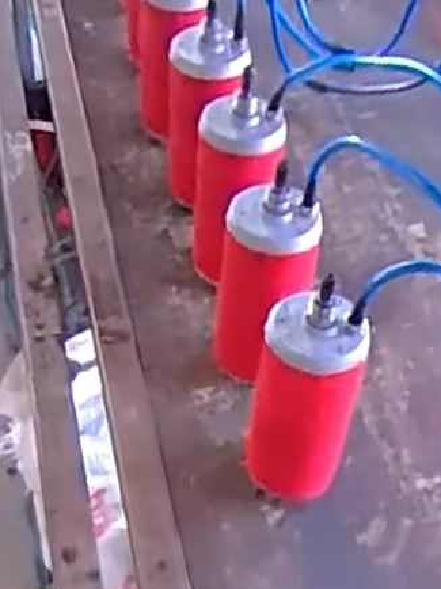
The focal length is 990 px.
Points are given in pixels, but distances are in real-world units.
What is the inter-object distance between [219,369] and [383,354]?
0.524 ft

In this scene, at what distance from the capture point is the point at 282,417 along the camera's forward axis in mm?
752

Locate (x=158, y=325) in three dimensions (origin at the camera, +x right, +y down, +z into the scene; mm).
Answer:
(-59, 30, 949)

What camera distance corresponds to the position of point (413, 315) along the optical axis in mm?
971

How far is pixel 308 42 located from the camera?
1.191 meters

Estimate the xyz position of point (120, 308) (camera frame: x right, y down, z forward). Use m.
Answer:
(-0.095, 0.015, 0.959)

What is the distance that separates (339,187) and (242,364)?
0.329 meters

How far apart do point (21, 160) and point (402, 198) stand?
0.406m

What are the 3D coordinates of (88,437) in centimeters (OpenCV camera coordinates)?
(-18.5, 20.1, 138.9)

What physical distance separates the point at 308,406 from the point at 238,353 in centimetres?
16.7

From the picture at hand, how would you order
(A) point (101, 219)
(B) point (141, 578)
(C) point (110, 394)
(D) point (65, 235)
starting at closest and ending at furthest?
(B) point (141, 578) → (C) point (110, 394) → (A) point (101, 219) → (D) point (65, 235)

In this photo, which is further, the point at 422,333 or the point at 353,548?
the point at 422,333

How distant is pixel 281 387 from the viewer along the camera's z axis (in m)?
0.735

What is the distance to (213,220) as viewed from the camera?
1005 mm

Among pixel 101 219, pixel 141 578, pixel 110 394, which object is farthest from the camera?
pixel 101 219

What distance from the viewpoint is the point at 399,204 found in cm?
107.0

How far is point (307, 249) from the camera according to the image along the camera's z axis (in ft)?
2.603

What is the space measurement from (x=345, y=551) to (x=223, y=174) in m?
0.361

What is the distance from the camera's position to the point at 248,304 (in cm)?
85.1

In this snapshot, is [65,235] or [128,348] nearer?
[128,348]

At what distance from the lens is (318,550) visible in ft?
2.555

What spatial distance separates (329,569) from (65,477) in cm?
22.4

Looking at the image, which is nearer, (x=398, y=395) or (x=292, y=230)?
(x=292, y=230)
